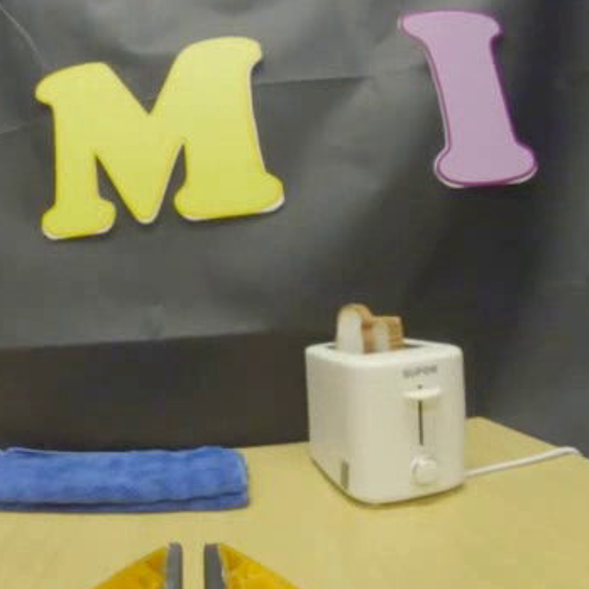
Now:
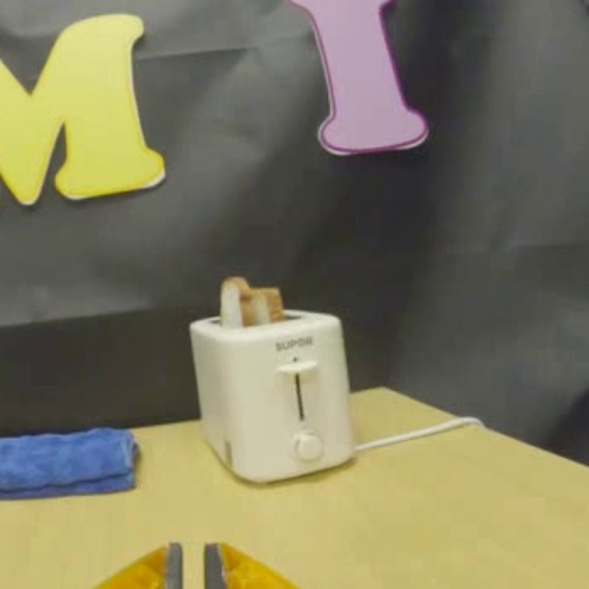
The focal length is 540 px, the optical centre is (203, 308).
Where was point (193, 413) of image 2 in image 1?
[302, 435]
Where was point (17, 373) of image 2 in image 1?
[128, 388]
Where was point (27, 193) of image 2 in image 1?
[146, 212]
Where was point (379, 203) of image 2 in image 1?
[490, 235]
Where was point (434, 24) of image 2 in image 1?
[539, 58]
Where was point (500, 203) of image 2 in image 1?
out of view
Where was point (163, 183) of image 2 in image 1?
[282, 208]
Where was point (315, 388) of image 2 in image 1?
[436, 415]
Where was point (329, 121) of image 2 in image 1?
[444, 153]
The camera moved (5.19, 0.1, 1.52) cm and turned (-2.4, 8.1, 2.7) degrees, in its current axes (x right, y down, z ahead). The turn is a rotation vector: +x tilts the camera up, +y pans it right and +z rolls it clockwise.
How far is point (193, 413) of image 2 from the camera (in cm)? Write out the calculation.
Match in image 1: (302, 435)
Lens distortion: too large to triangulate
Estimated depth ≈ 73.1 cm
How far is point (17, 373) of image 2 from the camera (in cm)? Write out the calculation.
Match in image 1: (128, 388)
Lens distortion: too large to triangulate
Estimated depth ≈ 71.0 cm
